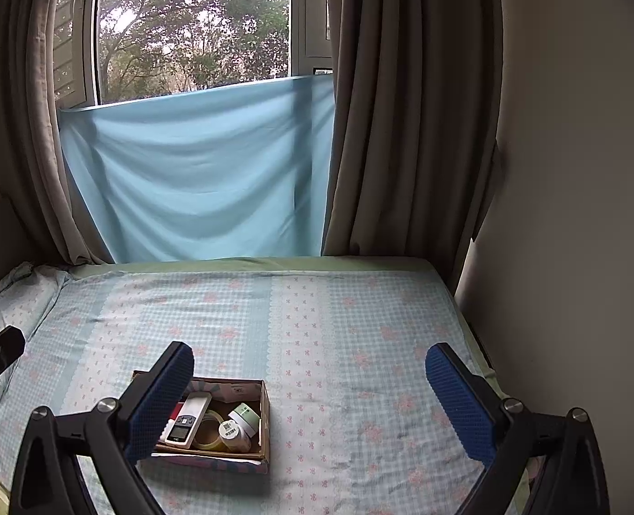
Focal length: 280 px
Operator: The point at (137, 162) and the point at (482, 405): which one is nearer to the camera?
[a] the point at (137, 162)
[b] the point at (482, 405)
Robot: b
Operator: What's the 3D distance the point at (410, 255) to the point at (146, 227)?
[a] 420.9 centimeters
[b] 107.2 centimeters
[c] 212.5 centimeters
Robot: b
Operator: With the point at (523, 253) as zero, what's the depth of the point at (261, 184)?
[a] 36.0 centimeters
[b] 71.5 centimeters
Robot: a
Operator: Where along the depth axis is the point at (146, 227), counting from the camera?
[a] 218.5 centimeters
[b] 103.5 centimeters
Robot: b
